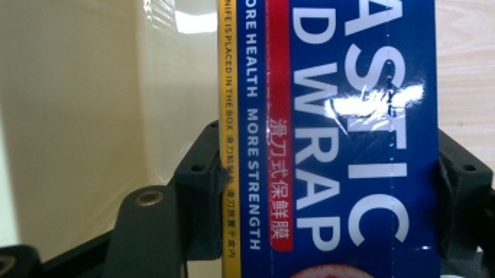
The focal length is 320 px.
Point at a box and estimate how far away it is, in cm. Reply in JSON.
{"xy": [327, 35], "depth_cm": 7.9}
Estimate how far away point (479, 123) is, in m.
0.33
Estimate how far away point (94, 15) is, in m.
0.20
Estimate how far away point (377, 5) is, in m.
0.08
